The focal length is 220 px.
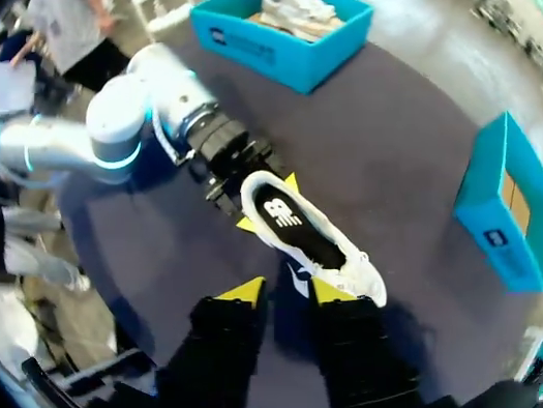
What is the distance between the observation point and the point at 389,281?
33.4 centimetres

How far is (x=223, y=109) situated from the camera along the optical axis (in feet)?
1.403

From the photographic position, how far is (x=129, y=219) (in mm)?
389

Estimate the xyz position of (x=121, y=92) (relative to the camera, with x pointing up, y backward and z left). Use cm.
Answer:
(16.1, -23.5, 22.7)

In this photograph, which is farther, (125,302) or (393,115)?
(393,115)

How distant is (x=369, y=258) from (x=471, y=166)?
355mm

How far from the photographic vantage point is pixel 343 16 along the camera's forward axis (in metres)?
0.400

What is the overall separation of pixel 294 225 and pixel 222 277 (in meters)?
0.154

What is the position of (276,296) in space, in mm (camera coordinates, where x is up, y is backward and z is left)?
(-156, -344, -7)

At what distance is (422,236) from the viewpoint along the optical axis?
34.6cm

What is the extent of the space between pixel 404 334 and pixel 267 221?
349mm

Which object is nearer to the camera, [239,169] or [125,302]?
[239,169]

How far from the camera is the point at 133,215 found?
39.0cm

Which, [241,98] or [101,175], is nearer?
[101,175]

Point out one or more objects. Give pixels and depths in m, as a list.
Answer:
- dark insole (300, 229): 0.325 m

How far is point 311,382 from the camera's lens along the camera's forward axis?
30.2 centimetres

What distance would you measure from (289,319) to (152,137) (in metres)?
0.467

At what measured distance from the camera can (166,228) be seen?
1.245ft
